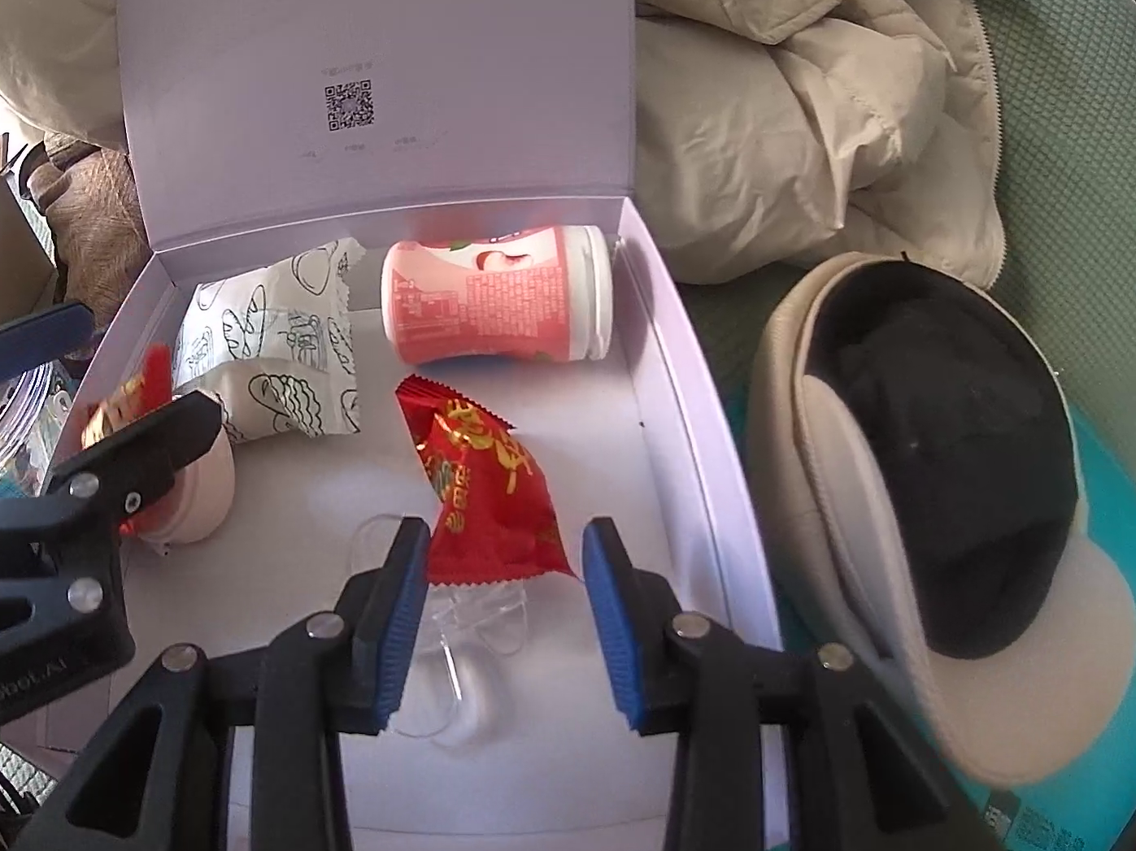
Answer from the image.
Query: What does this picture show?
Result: Black gripper jaws with blue pads are over an open pale box containing wrapped packets and a jar-like container, with a cap and a puffy cream-coloured fabric item beside it.
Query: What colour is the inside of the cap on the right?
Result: The inside of the cap is black.
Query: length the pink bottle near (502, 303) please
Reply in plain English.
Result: My estimate is 8.2 centimetres.
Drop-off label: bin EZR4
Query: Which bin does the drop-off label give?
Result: Bin EZR4
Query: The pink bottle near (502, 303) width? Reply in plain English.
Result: That'd be about 4.3 centimetres.
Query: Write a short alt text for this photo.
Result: A robot gripper reaches into an open box holding a few packaged items.
